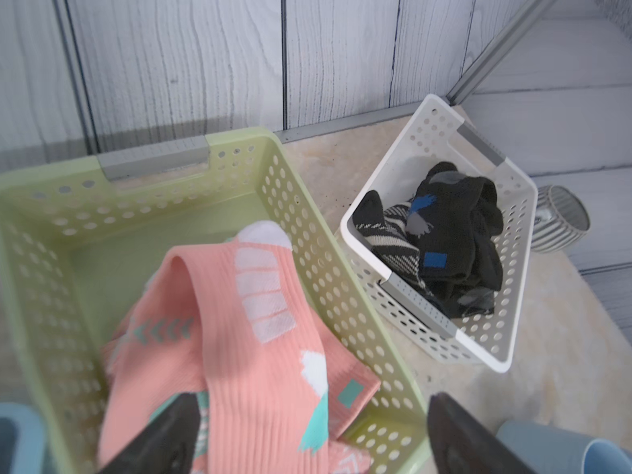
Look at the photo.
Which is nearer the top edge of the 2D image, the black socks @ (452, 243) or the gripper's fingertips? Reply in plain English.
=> The black socks @ (452, 243) is closer to the top edge than the gripper's fingertips.
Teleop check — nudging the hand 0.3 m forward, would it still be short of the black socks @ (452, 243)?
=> no
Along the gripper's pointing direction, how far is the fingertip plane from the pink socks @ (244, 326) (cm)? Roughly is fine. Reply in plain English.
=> Projected onto the approach axis, the distance from the fingertips to the pink socks @ (244, 326) comes to 7 cm.
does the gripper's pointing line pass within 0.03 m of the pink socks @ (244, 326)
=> no
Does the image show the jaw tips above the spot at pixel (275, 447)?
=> Yes.
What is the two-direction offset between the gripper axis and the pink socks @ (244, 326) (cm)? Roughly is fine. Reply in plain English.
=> The sideways and vertical offset from the gripper's axis to the pink socks @ (244, 326) is 4 cm left and 3 cm down.
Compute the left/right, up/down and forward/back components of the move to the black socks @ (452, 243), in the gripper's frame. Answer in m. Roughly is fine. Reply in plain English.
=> The fingertips will meet the black socks @ (452, 243) after a gripper-frame move of 0.16 m right, 0.04 m down and 0.19 m forward.
